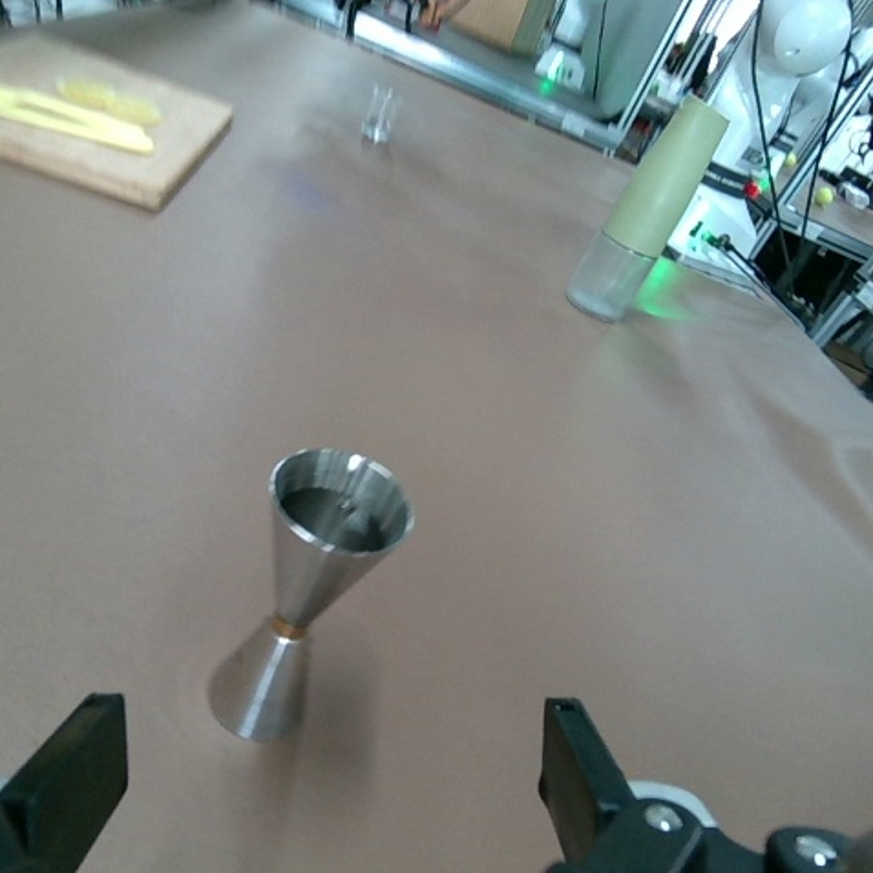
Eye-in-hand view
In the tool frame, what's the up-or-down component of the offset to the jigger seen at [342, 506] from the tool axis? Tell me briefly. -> Shift 3.2 centimeters up to line up.
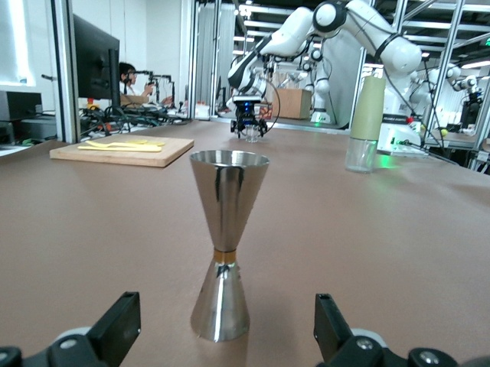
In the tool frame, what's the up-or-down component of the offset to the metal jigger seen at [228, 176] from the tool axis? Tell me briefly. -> Shift 6.8 centimeters up to line up.
